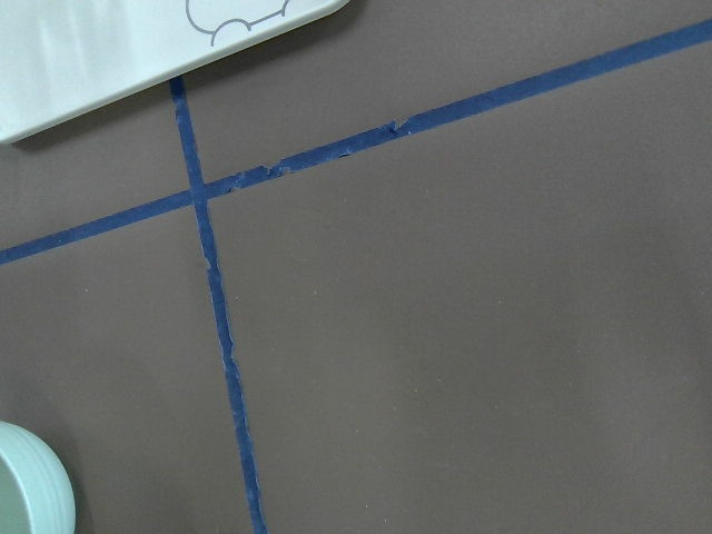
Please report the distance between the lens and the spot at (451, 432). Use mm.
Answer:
277 millimetres from the camera.
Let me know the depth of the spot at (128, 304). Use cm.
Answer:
About 34.1 centimetres.
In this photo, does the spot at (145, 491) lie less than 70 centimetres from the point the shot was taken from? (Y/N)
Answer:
Y
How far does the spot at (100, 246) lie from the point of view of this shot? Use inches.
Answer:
Estimated at 13.8 inches.
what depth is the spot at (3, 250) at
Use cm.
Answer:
Close to 37.6 centimetres.
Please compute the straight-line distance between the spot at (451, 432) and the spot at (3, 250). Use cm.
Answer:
Approximately 34.0 centimetres.
